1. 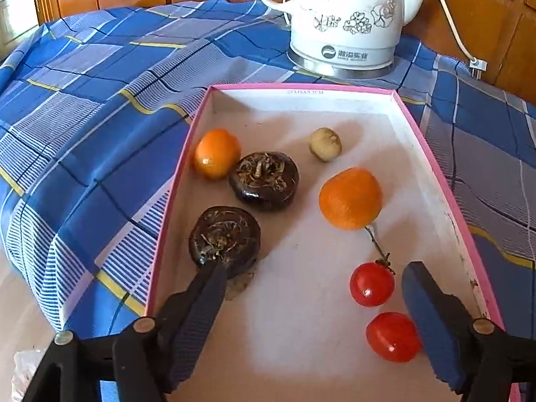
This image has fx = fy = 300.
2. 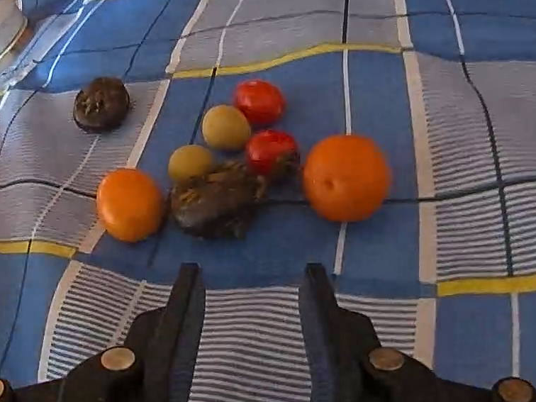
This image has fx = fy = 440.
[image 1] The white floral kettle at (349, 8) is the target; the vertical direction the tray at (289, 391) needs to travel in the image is up.
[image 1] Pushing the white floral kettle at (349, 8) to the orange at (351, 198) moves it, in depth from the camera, closer
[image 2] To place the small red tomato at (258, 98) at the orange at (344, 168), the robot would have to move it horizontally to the right in the image.
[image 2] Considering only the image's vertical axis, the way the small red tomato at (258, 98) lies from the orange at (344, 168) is up.
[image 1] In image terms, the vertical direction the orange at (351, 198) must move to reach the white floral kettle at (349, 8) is up.
